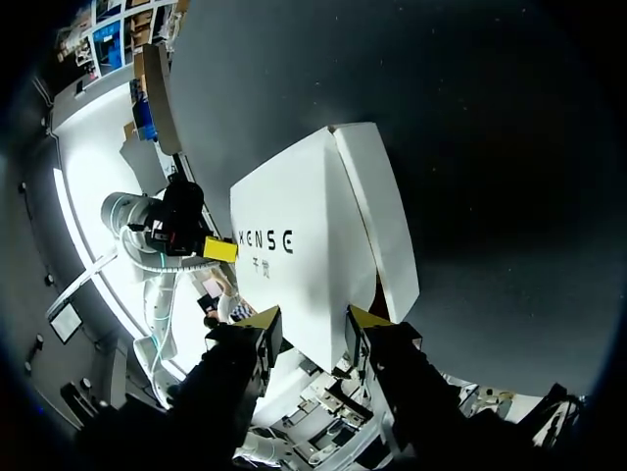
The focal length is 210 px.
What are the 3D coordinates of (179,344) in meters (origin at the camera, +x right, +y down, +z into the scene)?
(-2.473, 1.967, 2.754)

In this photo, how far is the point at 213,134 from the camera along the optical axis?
12.19 inches

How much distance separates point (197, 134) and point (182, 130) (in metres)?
0.185

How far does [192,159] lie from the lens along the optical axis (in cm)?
51.0

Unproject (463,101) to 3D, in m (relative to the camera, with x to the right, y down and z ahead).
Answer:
(0.075, -0.068, 0.067)

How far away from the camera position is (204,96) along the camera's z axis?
0.873 feet

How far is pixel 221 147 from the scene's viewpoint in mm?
304

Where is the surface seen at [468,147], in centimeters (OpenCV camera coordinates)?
(8.0, -4.7, 7.9)

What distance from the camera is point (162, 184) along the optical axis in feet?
7.356

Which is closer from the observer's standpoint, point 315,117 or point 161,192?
point 315,117

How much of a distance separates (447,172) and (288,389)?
5.540m

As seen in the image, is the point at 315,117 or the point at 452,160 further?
the point at 315,117

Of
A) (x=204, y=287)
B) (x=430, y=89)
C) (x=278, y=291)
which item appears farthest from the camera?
(x=204, y=287)

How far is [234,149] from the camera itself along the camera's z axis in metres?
0.273

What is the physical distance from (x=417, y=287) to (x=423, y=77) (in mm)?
147

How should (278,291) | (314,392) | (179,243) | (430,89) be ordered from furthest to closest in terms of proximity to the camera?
(314,392), (179,243), (278,291), (430,89)

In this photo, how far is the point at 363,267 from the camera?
110 mm

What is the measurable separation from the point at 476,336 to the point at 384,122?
0.184m

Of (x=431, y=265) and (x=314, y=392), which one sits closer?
(x=431, y=265)

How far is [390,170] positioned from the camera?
116mm

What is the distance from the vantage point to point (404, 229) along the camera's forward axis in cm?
12.6

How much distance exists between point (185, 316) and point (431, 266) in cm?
387.8

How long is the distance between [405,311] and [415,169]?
3.88 inches
